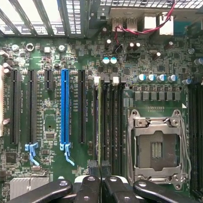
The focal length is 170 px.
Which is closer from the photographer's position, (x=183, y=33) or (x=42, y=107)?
(x=42, y=107)

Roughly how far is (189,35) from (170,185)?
200 millimetres

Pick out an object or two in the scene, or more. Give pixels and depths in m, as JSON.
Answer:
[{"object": "CPU socket", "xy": [158, 146], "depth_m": 0.216}]

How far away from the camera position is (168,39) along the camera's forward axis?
20.9cm

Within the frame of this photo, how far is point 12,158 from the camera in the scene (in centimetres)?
19.7

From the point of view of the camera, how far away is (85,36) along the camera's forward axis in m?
0.21

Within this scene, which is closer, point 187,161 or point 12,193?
point 12,193

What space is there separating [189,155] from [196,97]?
0.252 ft

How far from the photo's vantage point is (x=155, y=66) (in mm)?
224

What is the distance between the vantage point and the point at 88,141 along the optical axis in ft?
0.69

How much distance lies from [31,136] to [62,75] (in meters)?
0.08

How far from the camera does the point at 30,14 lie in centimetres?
15.9

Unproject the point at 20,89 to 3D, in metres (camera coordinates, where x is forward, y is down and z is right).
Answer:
(0.201, -0.015, -0.101)

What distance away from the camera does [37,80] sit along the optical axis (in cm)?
20.6

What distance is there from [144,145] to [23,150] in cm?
15.2

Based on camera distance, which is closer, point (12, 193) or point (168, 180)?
point (12, 193)

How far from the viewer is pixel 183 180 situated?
21.5 centimetres

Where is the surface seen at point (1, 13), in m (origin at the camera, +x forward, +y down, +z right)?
(0.154, -0.085, -0.096)
